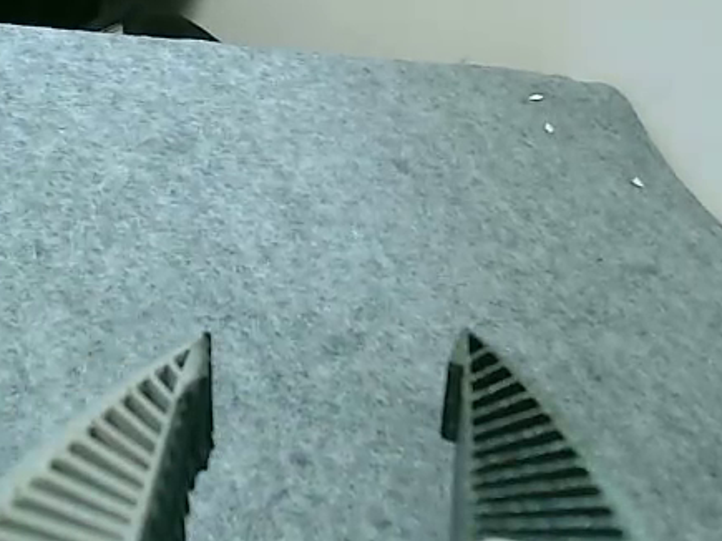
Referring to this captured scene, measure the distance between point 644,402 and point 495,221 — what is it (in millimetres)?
97

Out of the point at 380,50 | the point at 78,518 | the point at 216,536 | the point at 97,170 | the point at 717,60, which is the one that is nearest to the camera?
the point at 78,518

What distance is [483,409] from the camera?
110 mm

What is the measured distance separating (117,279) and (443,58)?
0.398m

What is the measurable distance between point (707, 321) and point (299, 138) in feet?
0.652

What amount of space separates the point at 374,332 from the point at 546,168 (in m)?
0.167

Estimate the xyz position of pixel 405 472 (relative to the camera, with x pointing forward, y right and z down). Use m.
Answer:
(0.237, 0.014, 0.062)

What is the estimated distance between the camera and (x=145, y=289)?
0.246m

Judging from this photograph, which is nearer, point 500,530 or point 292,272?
point 500,530

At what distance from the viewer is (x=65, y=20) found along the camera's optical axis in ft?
2.679

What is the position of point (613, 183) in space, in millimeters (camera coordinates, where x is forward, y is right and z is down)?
(404, 132, -46)

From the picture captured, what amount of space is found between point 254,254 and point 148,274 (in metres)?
0.042

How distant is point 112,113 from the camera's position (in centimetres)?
30.0

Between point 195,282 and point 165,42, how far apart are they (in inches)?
5.93

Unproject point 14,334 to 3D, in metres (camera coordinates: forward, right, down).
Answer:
(0.218, -0.104, 0.019)

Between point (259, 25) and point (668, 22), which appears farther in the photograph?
point (259, 25)

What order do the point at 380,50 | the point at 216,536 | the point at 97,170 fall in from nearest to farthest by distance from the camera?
the point at 216,536, the point at 97,170, the point at 380,50

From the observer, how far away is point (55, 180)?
26.4 centimetres

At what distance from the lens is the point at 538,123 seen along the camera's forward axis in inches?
16.50

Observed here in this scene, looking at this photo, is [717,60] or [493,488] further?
[717,60]

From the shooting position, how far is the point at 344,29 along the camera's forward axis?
0.657 m

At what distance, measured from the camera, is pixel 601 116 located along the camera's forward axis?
17.81 inches

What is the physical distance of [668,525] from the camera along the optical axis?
0.856ft
